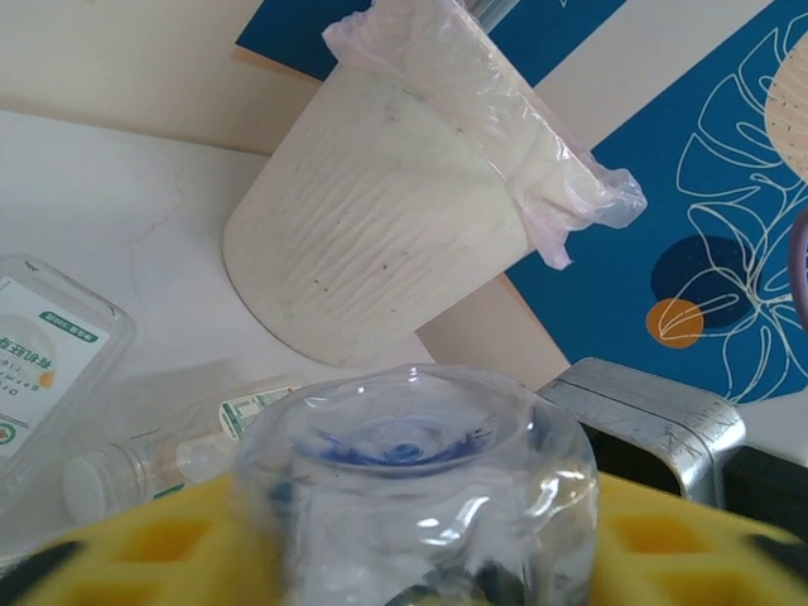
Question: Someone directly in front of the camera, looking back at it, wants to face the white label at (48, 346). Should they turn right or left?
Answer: Right.

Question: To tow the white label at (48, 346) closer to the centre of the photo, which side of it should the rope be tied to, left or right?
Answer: Right.

